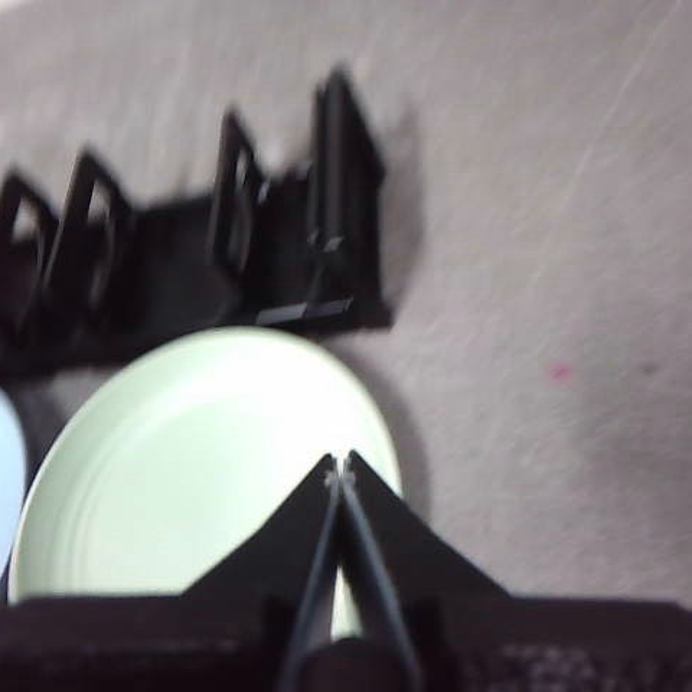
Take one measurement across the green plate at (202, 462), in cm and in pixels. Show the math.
Actual size ≈ 19.3 cm
Edges: (16, 536), (364, 385)
Apparent size = √((364 - 16)² + (536 - 385)²) = 379 px
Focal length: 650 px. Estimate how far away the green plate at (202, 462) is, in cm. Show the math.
Distance = focal length · actual size / apparent size = 650 · 19.3 / 379 = 33.1 cm
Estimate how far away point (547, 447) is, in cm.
29.0
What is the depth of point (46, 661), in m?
0.052
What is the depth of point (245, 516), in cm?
32.4
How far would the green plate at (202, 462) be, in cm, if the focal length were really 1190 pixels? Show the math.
Distance = focal length · actual size / apparent size = 1190 · 19.3 / 379 = 60.6 cm
